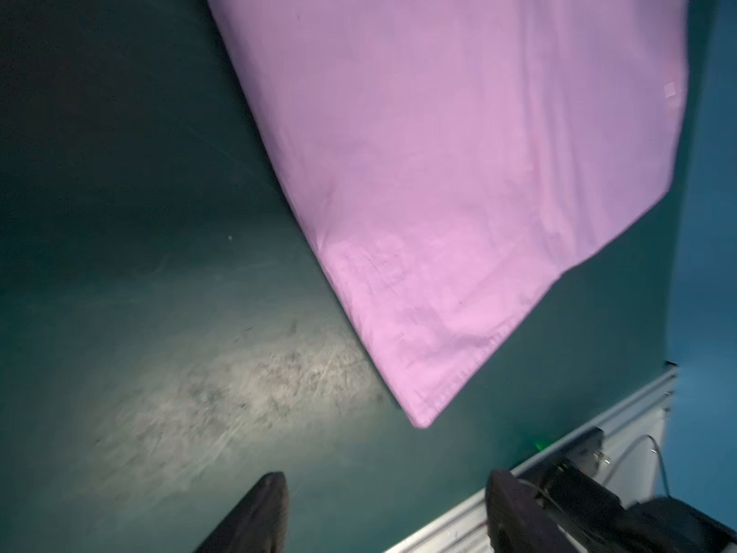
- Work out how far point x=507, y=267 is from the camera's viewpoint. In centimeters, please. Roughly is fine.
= 25
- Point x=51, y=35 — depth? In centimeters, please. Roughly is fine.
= 14
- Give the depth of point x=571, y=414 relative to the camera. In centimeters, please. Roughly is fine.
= 37
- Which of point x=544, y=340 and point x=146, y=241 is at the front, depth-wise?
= point x=146, y=241
